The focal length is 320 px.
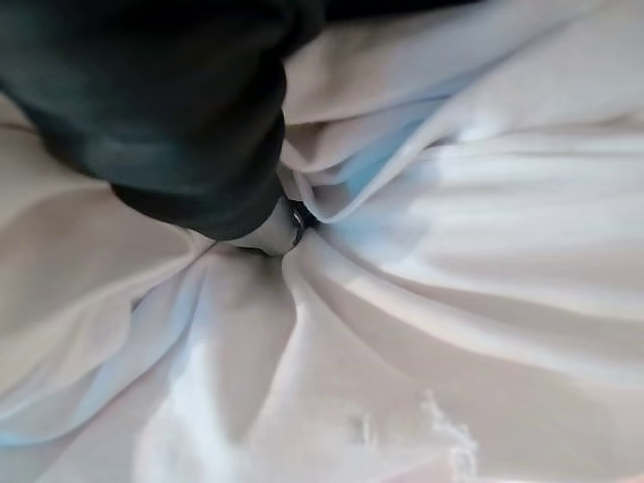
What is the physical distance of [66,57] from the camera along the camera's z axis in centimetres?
4.6

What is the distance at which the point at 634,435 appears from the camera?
98 mm

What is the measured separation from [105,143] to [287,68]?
0.145ft

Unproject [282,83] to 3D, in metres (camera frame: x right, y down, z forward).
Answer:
(-0.006, -0.039, 0.071)

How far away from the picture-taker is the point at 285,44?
0.062 metres

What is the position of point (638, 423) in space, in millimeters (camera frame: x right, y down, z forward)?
(104, 52, 98)

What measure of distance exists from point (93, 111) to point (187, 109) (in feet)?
0.050

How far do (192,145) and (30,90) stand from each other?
1.01 inches

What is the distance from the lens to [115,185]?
78 millimetres

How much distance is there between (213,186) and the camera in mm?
77

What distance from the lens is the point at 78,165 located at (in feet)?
0.237

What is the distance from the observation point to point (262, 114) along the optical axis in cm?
7.1

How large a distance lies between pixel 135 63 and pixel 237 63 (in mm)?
17

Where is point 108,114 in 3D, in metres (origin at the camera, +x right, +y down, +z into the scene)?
(-0.034, -0.024, 0.055)

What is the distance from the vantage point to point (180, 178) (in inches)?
2.86

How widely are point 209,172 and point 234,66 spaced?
2.4cm

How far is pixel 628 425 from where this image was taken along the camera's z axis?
99 mm
